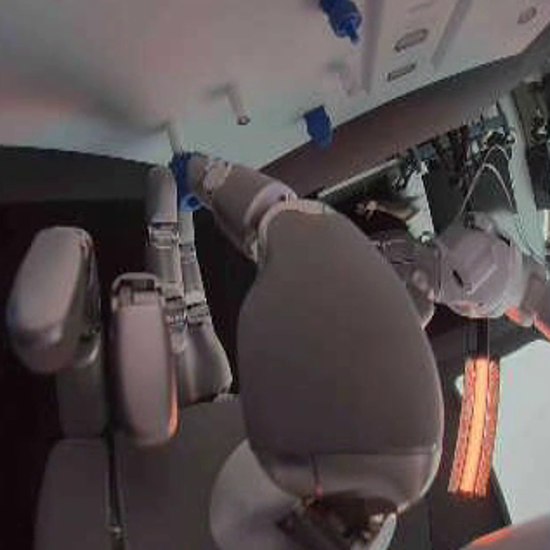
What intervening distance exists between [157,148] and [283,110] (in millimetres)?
102

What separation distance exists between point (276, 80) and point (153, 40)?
86 mm

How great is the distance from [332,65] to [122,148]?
14.7 centimetres

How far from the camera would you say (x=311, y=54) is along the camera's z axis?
0.119 meters

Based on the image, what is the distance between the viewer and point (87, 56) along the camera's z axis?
0.177 ft

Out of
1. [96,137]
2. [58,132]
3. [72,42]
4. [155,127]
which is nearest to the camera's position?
[72,42]

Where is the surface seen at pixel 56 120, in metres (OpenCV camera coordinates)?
(-0.098, -0.058, 0.067)

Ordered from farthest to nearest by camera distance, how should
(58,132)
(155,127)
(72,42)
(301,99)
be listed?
(301,99) > (155,127) > (58,132) > (72,42)

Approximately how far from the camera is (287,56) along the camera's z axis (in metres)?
0.114

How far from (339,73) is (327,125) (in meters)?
0.046

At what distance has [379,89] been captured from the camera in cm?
18.4

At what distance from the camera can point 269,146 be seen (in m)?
0.233

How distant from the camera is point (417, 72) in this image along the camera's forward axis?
0.164m

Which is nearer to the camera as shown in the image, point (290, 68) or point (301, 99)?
point (290, 68)

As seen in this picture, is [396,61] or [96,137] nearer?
[96,137]

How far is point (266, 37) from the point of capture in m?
0.094

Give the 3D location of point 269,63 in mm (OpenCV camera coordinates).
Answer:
(1, -97, 114)

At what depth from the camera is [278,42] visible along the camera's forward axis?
10.0 cm

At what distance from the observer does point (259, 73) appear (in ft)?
0.392

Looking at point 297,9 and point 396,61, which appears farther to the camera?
point 396,61

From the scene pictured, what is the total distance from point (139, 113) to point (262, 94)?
82mm

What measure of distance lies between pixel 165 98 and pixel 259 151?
14.1 cm

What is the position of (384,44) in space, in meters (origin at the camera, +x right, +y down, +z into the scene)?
(0.077, -0.117, 0.118)
